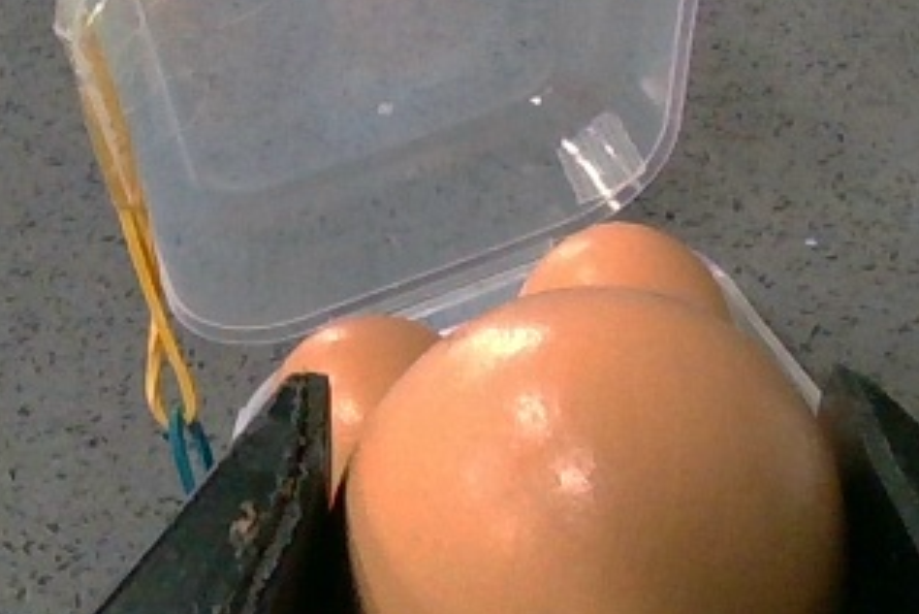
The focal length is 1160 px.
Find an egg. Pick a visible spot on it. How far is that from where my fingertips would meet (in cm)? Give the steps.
Where the fingertips would meet: pixel (549, 418), depth: about 10.0 cm
Egg: pixel (594, 507), depth: about 8.1 cm
Ahead = object depth - fingertip depth = 8.1 - 10.0 = -1.9 cm
Right of the fingertips: about 0.2 cm
Down from the fingertips: about 0.2 cm
Distance = sqrt(ahead^2 + right^2 + down^2) = sqrt((-1.9)^2 + 0.2^2 + 0.2^2) = 1.9 cm
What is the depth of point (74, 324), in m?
0.283
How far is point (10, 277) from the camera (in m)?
0.296
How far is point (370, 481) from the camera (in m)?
0.089
